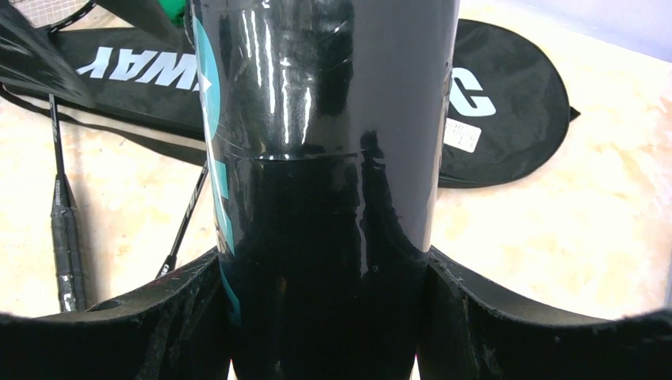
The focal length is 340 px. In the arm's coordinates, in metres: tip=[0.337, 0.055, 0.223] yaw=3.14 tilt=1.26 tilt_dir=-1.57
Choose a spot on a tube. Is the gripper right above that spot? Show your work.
Tube: at (325, 70)
Where the gripper would land: (327, 239)
Offset right in the picture ~ 0.002 m
Offset up in the picture ~ 0.009 m
Picture right, in the arm's axes = (cos(yaw), sin(yaw)) = (cos(3.14), sin(3.14)) = (-1.000, 0.002)
Picture up, in the arm's axes = (-sin(yaw), cos(yaw)) = (-0.002, -1.000)
Move = offset right * picture right + offset up * picture up = 0.002 * (-1.000, 0.002) + 0.009 * (-0.002, -1.000) = (-0.002, -0.009) m
Target = tip + move = (0.337, 0.055) + (-0.002, -0.009) = (0.335, 0.046) m
Length of the move = sqrt((-0.002)**2 + (-0.009)**2) = 0.009 m
Lined up (within 0.02 m)? 0.009 < 0.02, so yes
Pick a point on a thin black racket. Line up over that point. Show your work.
Thin black racket: at (171, 259)
Where the gripper would land: (327, 239)
Offset right in the picture ~ -0.166 m
Offset up in the picture ~ 0.033 m (as if seen from straight overhead; perspective puts the point's pixel below the landing spot)
Picture right, in the arm's axes = (cos(yaw), sin(yaw)) = (cos(3.14), sin(3.14)) = (-1.000, 0.002)
Picture up, in the arm's axes = (-sin(yaw), cos(yaw)) = (-0.002, -1.000)
Move = offset right * picture right + offset up * picture up = -0.166 * (-1.000, 0.002) + 0.033 * (-0.002, -1.000) = (0.166, -0.033) m
Target = tip + move = (0.337, 0.055) + (0.166, -0.033) = (0.503, 0.022) m
Length of the move = sqrt(0.166**2 + (-0.033)**2) = 0.169 m
Already lined up (within 0.02 m)? 0.169 >= 0.02, so no
